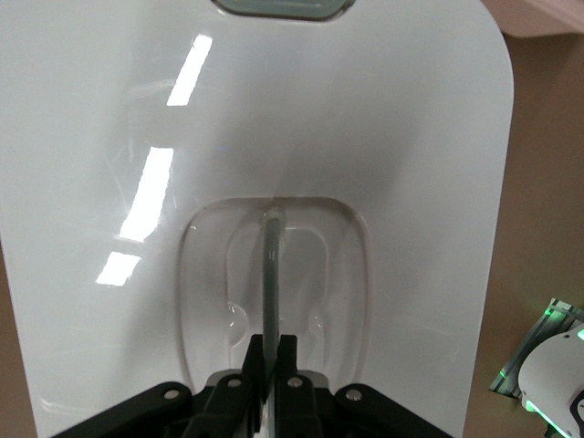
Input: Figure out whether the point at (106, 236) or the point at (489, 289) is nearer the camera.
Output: the point at (106, 236)
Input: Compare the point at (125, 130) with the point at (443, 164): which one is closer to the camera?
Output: the point at (125, 130)
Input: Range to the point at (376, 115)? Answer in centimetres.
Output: roughly 16 cm
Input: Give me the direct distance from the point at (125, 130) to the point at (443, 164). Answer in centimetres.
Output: roughly 15 cm
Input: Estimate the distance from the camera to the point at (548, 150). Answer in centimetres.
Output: roughly 46 cm
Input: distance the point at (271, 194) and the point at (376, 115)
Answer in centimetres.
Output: roughly 6 cm
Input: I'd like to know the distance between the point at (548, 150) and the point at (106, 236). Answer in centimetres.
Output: roughly 53 cm
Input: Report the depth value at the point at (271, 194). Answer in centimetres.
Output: roughly 17 cm
